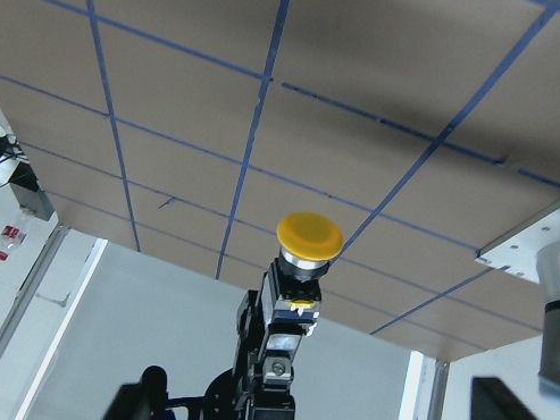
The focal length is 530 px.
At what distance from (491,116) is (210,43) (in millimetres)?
353

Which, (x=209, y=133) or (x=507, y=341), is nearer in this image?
(x=209, y=133)

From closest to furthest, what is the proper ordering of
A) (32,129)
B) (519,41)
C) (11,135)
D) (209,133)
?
(519,41) < (209,133) < (32,129) < (11,135)

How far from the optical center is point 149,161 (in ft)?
3.299

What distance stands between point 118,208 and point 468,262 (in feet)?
2.624

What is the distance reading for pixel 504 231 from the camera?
845 mm

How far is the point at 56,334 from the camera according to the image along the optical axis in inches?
101.29

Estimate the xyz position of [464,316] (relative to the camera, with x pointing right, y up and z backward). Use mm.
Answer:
(418, -241, -1215)

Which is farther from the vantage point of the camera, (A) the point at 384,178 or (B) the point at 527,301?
(B) the point at 527,301

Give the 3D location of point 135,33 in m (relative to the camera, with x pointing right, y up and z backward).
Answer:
(-0.189, 0.232, -0.686)

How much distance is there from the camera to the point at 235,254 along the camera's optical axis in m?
1.315

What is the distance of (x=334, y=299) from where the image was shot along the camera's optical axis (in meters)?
1.389

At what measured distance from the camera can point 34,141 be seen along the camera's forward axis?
1.080 metres

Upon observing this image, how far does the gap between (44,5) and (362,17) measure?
426 millimetres

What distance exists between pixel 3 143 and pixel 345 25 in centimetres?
102.0

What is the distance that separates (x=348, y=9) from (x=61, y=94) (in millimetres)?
550

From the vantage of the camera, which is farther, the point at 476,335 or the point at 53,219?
the point at 53,219

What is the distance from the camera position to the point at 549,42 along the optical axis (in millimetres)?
516

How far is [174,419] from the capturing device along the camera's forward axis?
46.4 centimetres

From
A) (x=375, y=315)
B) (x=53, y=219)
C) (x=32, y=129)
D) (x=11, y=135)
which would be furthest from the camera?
(x=53, y=219)

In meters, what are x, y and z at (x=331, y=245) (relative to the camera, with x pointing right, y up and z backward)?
(0.034, -0.024, -0.350)

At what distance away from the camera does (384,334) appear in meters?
1.522

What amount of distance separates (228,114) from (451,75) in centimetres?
32.9
